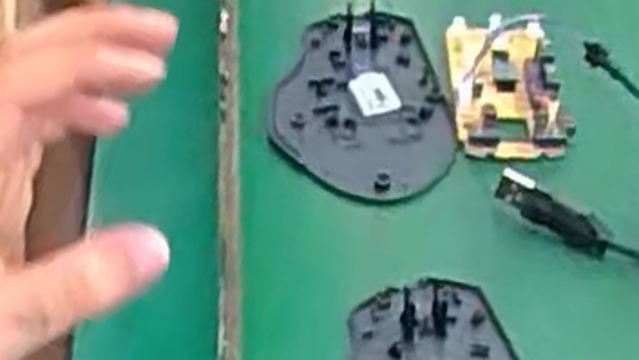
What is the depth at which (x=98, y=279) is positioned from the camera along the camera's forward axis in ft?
1.22

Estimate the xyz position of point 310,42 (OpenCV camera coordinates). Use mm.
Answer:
(-4, -62, 566)

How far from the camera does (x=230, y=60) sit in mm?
568

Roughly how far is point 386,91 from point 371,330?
12.7 centimetres

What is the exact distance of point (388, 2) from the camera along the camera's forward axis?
0.57 metres

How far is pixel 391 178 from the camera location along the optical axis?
1.635 ft

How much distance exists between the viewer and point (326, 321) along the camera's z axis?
1.474 ft

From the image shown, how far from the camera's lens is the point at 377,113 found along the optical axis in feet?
1.74

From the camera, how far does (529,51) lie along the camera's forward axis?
556mm

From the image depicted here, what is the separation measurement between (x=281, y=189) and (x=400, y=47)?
0.10 meters

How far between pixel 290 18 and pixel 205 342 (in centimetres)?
18.4

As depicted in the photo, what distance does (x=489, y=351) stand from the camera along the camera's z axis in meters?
0.44

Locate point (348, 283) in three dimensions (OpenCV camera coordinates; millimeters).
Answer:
(11, 37, 460)

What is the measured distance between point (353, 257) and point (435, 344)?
0.05 metres

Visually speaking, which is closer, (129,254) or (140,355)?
(129,254)

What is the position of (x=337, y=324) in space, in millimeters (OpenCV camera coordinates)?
(7, 51, 449)

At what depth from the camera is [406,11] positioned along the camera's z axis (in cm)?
56.8

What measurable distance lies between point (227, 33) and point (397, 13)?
0.263 ft

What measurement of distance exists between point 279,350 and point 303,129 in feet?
0.39
